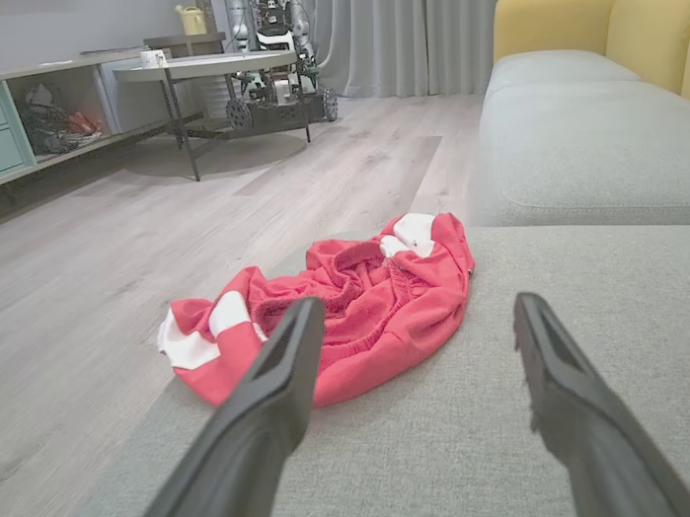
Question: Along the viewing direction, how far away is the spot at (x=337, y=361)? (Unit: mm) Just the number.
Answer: 322

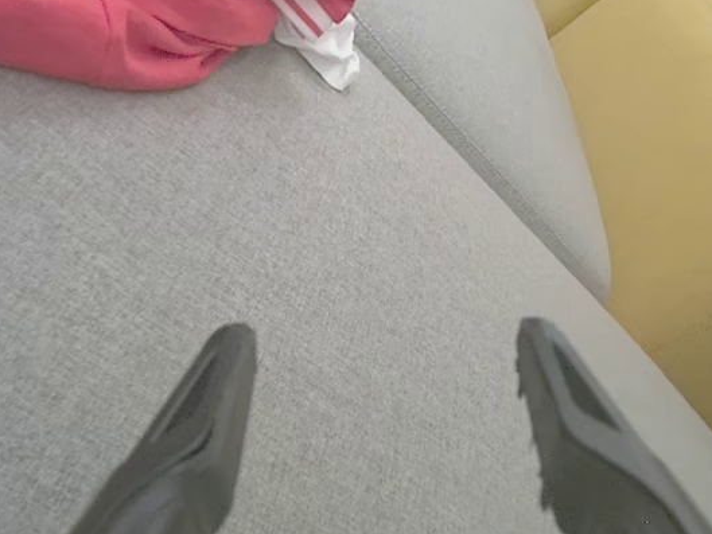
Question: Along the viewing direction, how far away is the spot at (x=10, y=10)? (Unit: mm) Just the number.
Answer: 199

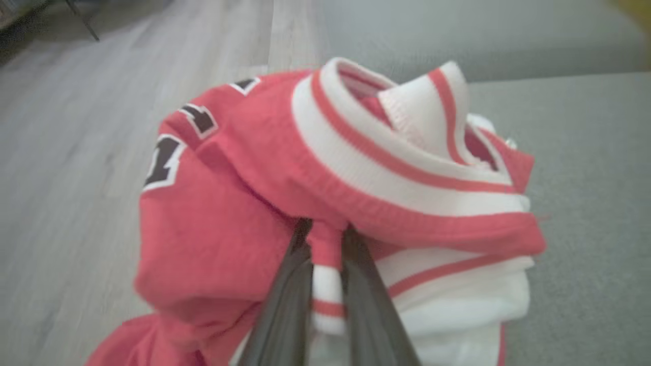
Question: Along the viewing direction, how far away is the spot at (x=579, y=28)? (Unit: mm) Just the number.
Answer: 396

